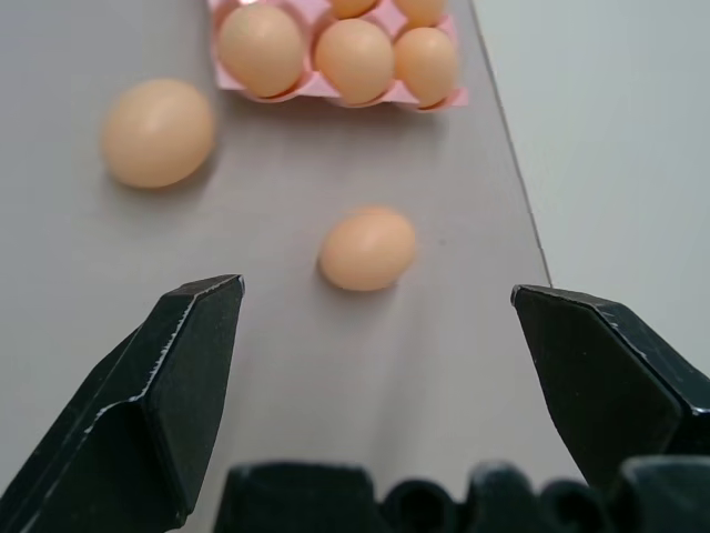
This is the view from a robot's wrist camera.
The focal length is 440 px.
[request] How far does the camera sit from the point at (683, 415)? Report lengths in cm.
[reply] 5.7 cm
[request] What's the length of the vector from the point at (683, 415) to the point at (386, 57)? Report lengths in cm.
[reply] 19.5 cm
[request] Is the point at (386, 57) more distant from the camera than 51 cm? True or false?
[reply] false
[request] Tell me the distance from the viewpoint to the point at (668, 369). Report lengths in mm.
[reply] 61 mm
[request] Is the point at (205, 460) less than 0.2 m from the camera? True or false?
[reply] true
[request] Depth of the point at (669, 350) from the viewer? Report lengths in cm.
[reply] 6.4 cm
